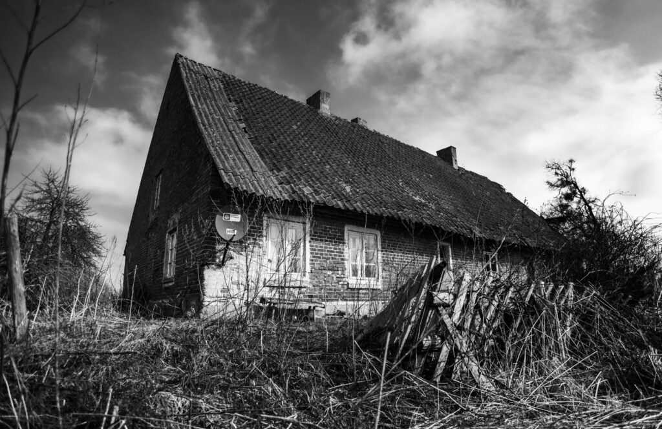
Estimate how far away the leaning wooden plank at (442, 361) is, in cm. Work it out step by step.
Opposite edges: (448, 340), (434, 381)
Actual span: about 30.6 cm
Apparent span = sqrt((448 - 434)^2 + (381 - 340)^2) = 43 px
Focal length: about 420 px
Depth = focal length * actual span / apparent span = 420 * 30.6 / 43 = 298.9 cm
